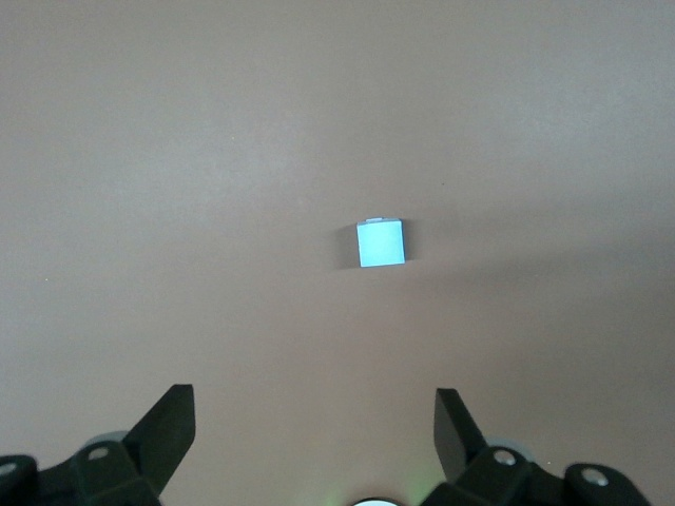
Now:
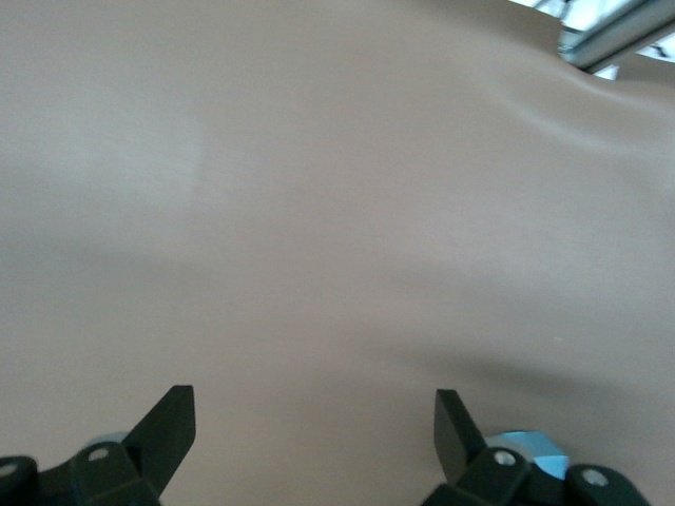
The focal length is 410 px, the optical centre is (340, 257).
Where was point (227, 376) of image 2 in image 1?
[459, 242]
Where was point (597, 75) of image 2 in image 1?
out of view
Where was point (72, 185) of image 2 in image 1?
[295, 143]
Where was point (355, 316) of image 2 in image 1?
[543, 156]
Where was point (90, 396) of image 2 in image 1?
[364, 295]
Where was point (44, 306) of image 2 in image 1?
[308, 241]
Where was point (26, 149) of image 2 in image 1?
[254, 131]
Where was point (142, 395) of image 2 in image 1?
[401, 280]
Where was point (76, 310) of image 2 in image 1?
[331, 235]
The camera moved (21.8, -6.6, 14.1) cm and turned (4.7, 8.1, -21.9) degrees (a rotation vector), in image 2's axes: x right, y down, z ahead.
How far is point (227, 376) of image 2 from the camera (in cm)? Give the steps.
Match in image 1: (459, 242)
Lens distortion: small
Corrected for the turn = (459, 242) rotated by (-4.7, -8.1, 21.9) degrees = (391, 308)
Shift in x = 391 - 227 = 164 px
Pixels from centre = 391 - 340 = 51 px
Depth = (focal length × move right - pixels from centre × move ahead) / shift = (410 × 21.8 - 51 × 14.1) / 164 = (8938 - 719.1) / 164 = 8218.9 / 164 = 50.1 cm
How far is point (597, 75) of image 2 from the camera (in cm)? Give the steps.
Match in image 1: out of view, so can't triangulate
Depth ≈ 48.5 cm
